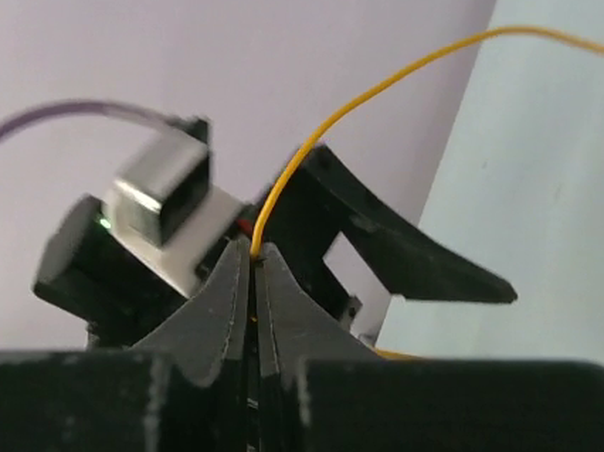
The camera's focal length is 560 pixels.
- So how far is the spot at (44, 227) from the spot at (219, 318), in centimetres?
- 74.8 cm
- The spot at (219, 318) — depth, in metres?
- 0.091 m
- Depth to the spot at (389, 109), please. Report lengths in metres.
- 0.869 m
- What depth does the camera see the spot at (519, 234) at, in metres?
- 0.684 m
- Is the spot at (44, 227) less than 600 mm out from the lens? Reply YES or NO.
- NO
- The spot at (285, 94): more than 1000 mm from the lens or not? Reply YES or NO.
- NO
